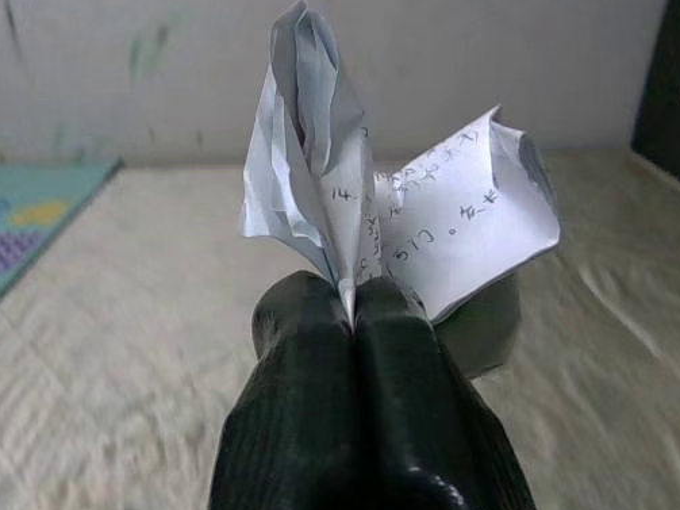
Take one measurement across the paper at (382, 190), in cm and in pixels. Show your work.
Actual size ≈ 6.2 cm
Edge pixels: (256, 121), (517, 265)
Apparent size = √((517 − 256)² + (265 − 121)²) = 298 px
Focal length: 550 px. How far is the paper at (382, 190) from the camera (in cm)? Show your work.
Depth = focal length × actual size ÷ apparent size = 550 × 6.2 ÷ 298 = 11.4 cm
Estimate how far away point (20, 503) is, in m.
0.546
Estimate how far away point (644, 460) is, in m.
0.554
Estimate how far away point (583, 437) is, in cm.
58.1
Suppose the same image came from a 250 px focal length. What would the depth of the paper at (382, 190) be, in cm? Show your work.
Depth = focal length × actual size ÷ apparent size = 250 × 6.2 ÷ 298 = 5.2 cm
